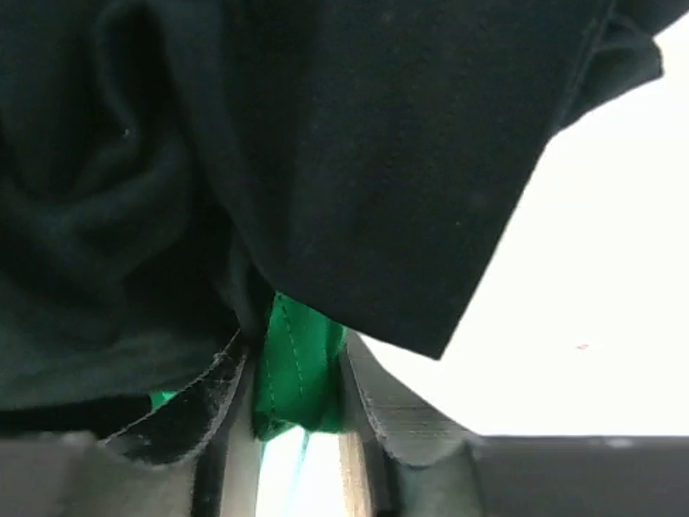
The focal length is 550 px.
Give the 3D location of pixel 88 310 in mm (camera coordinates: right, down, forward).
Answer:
(-60, 12, 125)

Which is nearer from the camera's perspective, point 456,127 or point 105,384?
point 456,127

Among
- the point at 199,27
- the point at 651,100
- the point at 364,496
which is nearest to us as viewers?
the point at 364,496

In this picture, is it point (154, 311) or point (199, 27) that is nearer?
point (199, 27)

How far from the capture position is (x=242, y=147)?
0.370ft

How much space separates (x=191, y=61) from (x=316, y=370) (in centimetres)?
7.0

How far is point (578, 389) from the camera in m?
0.204

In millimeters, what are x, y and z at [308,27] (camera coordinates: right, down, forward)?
(-7, -44, 106)

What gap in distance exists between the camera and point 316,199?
11.0cm

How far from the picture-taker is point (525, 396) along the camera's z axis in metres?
0.209

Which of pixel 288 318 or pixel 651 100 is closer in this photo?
pixel 288 318

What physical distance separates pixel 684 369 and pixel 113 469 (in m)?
0.203

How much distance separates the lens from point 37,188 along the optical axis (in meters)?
0.117

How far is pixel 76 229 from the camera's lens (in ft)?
0.386

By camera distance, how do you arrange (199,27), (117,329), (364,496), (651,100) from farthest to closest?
(651,100) > (117,329) > (199,27) > (364,496)

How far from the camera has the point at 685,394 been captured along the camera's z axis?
0.643 feet

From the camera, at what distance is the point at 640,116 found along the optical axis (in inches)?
6.69

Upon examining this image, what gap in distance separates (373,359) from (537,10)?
0.073m

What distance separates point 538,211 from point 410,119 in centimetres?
9.6

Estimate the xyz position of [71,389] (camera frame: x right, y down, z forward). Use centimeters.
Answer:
(-6.9, 3.3, 13.4)

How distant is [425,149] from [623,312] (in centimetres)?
12.2

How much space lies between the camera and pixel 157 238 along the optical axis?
0.122 meters

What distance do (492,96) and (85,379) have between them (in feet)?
0.375
